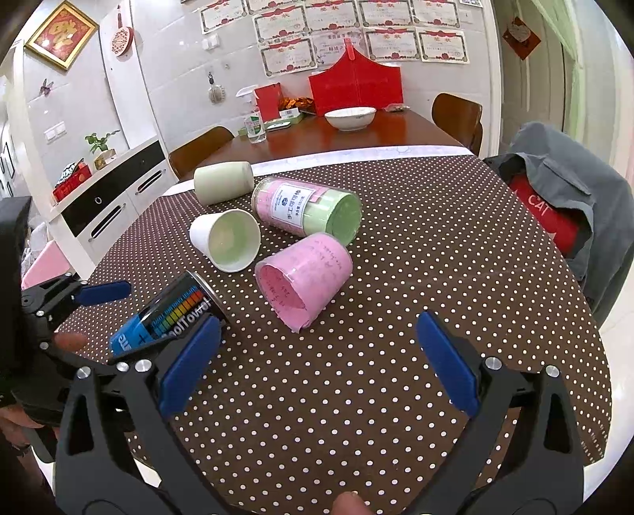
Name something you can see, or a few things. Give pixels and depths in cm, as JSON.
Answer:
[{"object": "white cup", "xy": [225, 239], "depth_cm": 28.5}, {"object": "red bag", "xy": [356, 89], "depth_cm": 88.1}, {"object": "pink cup", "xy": [305, 273], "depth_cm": 19.4}, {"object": "white bowl", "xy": [351, 117], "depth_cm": 64.2}, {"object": "pink-green labelled canister", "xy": [305, 209], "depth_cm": 26.2}, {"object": "pale green cup", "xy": [223, 182], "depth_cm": 41.4}]

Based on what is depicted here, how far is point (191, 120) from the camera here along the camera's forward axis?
1.20 m

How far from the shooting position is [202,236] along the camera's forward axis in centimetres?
26.7

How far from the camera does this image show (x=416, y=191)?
0.35 metres

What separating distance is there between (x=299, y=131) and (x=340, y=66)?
40.2 cm

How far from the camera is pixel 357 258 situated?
270mm

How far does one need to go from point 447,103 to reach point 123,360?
47.47 inches

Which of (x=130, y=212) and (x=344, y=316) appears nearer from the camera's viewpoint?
(x=344, y=316)

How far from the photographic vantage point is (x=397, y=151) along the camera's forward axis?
0.48 meters

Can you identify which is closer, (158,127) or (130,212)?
(130,212)

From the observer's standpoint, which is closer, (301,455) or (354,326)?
(301,455)

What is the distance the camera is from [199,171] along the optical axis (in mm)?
405

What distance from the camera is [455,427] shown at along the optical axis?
12.4 centimetres

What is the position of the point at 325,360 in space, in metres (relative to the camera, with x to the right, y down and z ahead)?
(0.007, 0.086, 0.192)

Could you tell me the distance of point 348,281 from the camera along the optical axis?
25.0 centimetres

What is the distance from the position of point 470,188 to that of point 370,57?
1.05 metres

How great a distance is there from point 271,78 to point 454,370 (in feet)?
4.61

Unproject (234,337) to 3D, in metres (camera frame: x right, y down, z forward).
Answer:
(-0.080, 0.079, 0.223)
